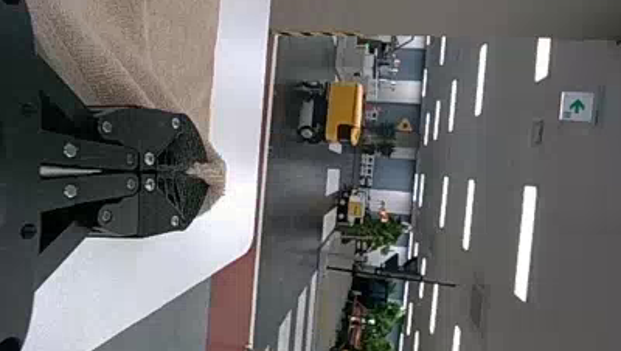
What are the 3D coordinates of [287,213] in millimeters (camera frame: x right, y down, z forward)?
(-269, 459, 4117)

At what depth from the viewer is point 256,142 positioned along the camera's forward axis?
641 millimetres

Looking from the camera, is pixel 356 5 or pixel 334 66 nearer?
pixel 356 5

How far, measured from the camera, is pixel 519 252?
3.706m

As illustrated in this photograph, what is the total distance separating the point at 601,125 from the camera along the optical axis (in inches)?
99.15

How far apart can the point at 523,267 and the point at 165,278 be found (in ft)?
13.588

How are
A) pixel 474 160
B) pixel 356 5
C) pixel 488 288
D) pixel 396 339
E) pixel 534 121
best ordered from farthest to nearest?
1. pixel 396 339
2. pixel 474 160
3. pixel 488 288
4. pixel 534 121
5. pixel 356 5

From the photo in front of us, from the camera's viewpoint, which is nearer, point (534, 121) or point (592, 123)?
point (592, 123)

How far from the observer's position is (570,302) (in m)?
2.758

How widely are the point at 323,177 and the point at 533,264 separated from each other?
3742 mm

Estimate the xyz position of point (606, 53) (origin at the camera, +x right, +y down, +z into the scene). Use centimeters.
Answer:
(231.2, -95.3, 251.8)

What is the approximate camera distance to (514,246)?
12.957ft

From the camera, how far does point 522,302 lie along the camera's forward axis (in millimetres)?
3643

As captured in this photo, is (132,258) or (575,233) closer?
(132,258)

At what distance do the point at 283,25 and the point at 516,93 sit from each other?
331.8 cm

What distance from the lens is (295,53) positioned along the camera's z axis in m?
3.821

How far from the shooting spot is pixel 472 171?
608.7cm

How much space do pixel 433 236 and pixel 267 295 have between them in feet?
23.026

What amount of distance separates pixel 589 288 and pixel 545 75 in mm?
2203

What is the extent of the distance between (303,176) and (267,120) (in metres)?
1.774

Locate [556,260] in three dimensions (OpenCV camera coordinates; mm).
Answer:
(2267, 780, 3015)

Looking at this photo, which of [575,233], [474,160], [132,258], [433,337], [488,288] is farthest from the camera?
[433,337]

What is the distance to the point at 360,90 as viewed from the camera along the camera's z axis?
410.6 cm
